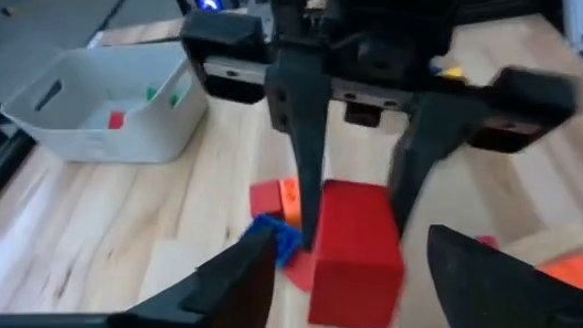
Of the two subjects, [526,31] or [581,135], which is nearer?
[581,135]

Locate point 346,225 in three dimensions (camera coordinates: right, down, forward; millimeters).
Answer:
(20, 23, 129)

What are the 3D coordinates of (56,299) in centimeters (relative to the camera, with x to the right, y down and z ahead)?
(-21.2, 12.4, 33.2)

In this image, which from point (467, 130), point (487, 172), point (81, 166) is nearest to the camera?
point (467, 130)

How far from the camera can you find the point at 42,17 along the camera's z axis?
11.101 ft

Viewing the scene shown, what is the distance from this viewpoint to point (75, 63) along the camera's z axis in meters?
0.51

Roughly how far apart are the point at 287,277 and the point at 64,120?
387 mm

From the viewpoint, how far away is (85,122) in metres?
0.52

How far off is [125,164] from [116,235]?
0.356 ft

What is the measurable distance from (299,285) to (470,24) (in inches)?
18.25

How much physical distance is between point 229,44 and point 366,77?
65 mm

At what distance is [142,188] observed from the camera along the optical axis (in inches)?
16.26

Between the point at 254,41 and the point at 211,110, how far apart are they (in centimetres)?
34.2

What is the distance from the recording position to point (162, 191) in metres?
0.40

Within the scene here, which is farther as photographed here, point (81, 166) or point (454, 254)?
point (81, 166)

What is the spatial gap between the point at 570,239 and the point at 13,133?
641 millimetres

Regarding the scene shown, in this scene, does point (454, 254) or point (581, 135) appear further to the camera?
point (581, 135)

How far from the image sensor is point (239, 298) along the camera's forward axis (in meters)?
0.07

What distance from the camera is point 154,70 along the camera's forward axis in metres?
0.50

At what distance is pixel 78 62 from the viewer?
1.665 ft

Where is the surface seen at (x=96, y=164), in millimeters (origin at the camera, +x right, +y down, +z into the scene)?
(-240, 1, 460)

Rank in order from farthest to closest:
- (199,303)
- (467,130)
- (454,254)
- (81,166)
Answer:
(81,166) > (467,130) > (454,254) > (199,303)

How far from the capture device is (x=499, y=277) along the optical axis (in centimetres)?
6.7
